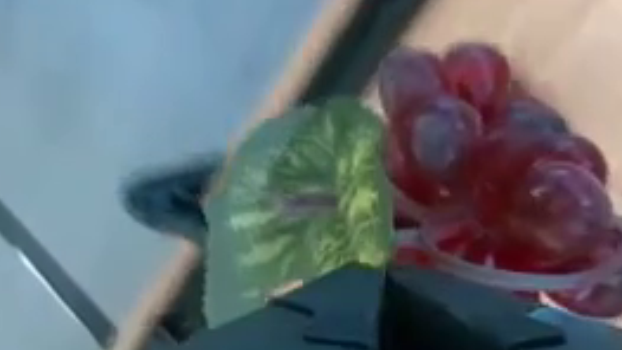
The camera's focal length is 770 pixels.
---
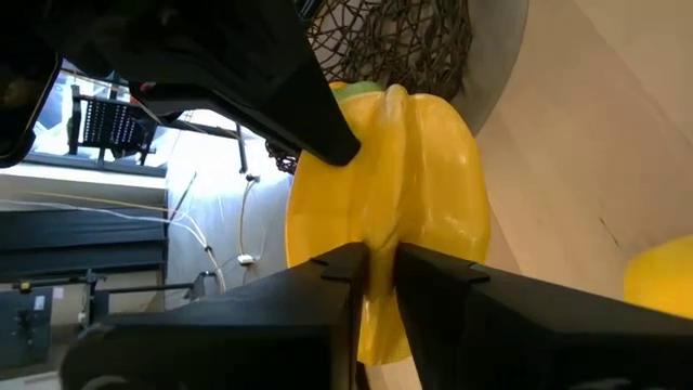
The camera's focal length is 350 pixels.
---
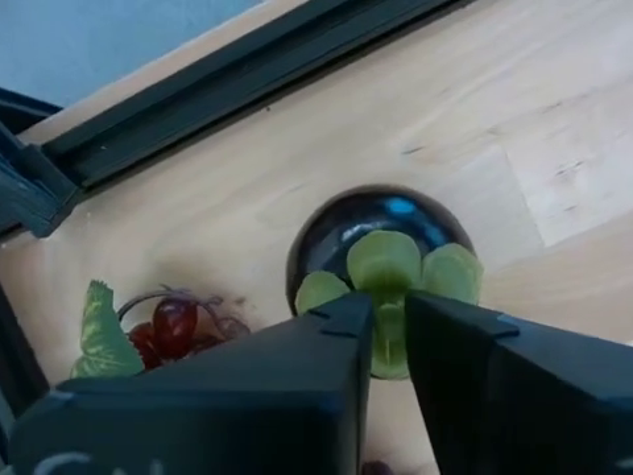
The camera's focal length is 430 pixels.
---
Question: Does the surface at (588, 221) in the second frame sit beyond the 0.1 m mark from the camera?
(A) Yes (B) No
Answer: (A)

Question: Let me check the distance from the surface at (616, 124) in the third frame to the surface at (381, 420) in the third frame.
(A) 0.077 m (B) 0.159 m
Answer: (B)

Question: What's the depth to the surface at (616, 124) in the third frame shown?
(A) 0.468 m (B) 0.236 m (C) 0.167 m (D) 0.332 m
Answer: (C)

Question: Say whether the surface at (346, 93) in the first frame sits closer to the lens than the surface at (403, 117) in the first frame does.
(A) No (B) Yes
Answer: (A)

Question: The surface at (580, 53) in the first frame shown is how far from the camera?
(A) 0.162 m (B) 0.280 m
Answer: (B)

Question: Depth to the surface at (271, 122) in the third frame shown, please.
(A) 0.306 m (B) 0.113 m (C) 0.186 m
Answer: (C)

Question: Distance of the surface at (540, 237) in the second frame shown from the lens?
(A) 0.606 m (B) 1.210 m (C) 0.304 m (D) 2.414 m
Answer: (C)

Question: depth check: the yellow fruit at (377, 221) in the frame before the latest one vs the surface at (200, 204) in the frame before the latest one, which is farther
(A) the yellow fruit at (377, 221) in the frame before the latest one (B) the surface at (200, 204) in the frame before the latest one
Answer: (B)

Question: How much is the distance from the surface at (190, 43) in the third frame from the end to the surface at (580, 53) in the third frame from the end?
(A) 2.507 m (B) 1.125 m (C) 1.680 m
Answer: (B)

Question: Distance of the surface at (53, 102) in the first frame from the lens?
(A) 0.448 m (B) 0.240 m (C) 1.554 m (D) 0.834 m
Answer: (C)

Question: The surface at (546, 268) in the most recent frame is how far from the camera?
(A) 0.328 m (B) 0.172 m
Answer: (B)

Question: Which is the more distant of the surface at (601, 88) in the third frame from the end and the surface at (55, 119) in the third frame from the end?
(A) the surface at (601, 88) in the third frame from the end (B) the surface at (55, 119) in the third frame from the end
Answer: (B)

